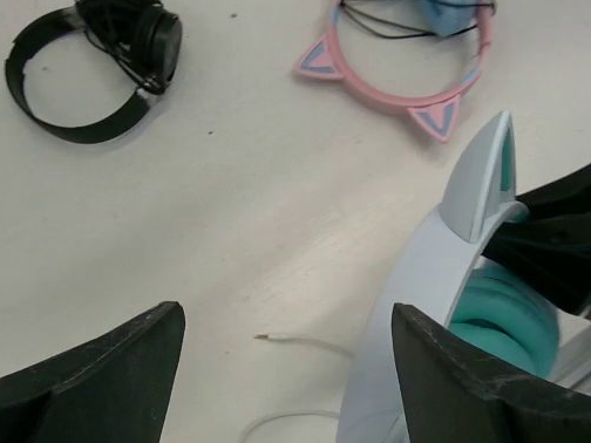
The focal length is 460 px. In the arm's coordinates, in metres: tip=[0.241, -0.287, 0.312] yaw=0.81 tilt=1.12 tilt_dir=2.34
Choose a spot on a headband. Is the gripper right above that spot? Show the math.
Headband: at (325, 63)
Spot straight below the gripper: (276, 352)
Error right in the image ≈ 0.045 m
Error up in the image ≈ 0.289 m
Image right, in the arm's axes = (cos(yaw), sin(yaw)) = (cos(0.81), sin(0.81)) = (0.689, 0.724)
Image up, in the arm's axes = (-sin(yaw), cos(yaw)) = (-0.724, 0.689)
Move = error right × image right + error up × image up = 0.045 × (0.689, 0.724) + 0.289 × (-0.724, 0.689) = (-0.178, 0.232) m
Target = tip + move = (0.241, -0.287) + (-0.178, 0.232) = (0.063, -0.055) m
Length of the move = √((-0.178)² + 0.232²) = 0.292 m
Lined up (within 0.02 m)? 0.292 ≥ 0.02, so no
